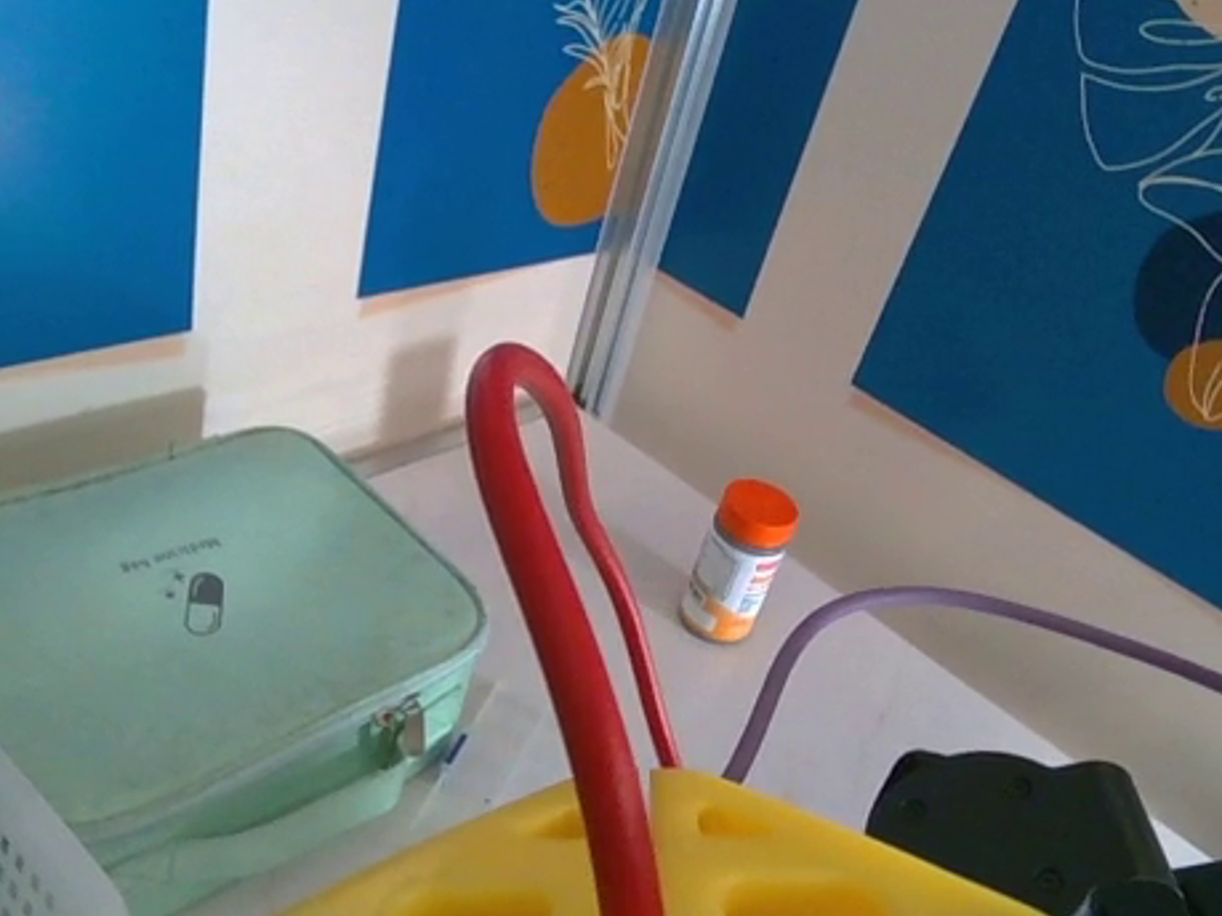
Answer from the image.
Could you tell me the width of the orange-capped white bottle in inches? Round it. -> 2
Which sits in front relative to the camera, the mint-green case or the orange-capped white bottle? -> mint-green case
What size is the orange-capped white bottle along its longest edge in inches? Round it. -> 5
